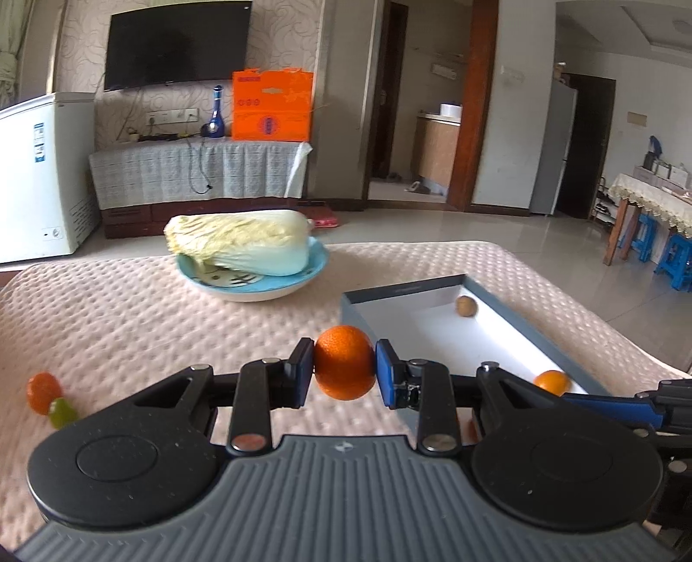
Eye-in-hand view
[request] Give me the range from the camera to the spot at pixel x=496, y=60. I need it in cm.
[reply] 204cm
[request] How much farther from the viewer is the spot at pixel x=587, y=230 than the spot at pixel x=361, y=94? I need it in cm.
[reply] 103cm
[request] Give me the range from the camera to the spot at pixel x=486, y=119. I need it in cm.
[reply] 229cm
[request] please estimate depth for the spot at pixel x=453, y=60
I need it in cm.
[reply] 307cm
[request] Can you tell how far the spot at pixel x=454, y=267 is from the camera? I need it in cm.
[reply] 52cm
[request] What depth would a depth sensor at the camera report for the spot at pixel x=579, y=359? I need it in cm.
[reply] 32cm
